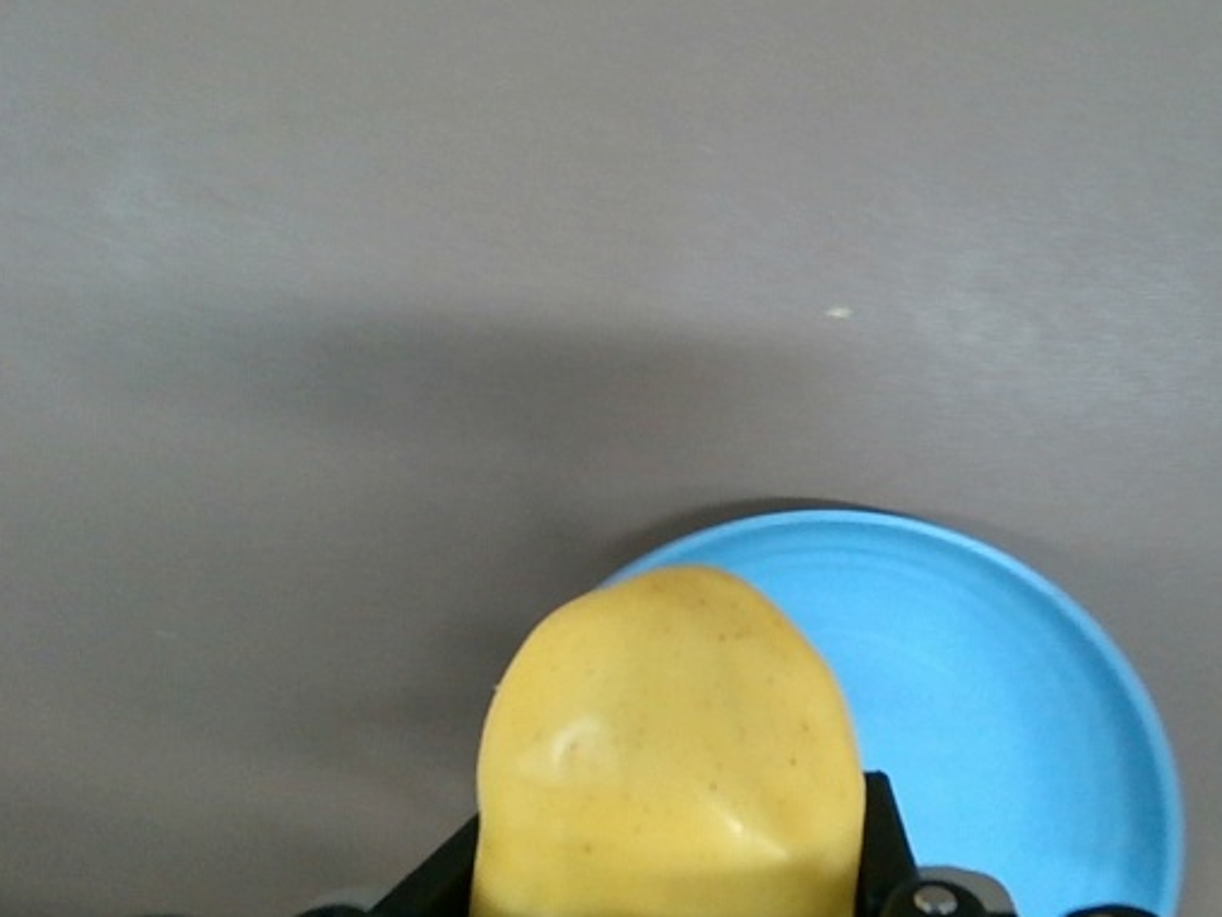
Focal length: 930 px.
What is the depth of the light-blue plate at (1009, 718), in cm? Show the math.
Actual size ≈ 15.4 cm
Opposite edges: (761, 515), (1175, 897)
Size in pixels = √((1175 - 761)² + (897 - 515)²) = 563 px
Distance = focal length × actual size / size in pixels = 930 × 15.4 / 563 = 25.4 cm
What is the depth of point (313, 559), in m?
0.28
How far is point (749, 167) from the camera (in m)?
0.26
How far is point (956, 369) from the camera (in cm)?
26.3
